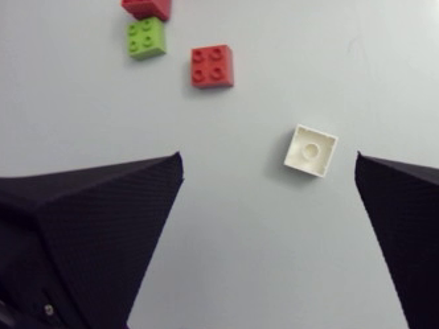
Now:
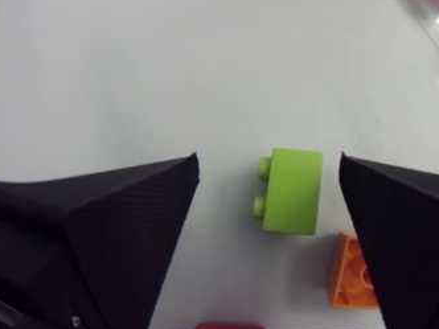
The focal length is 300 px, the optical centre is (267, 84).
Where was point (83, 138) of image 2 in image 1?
out of view
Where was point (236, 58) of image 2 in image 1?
out of view
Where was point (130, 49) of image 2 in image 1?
out of view
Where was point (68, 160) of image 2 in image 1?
out of view
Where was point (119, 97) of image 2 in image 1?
out of view
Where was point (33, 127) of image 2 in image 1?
out of view
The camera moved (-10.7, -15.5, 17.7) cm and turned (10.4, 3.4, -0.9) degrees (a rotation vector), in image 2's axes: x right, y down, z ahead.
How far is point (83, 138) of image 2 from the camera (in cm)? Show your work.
In image 1: out of view, so can't triangulate
Depth by eye ~ 14.7 cm
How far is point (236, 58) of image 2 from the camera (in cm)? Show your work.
In image 1: out of view, so can't triangulate
Depth by eye ~ 15.8 cm
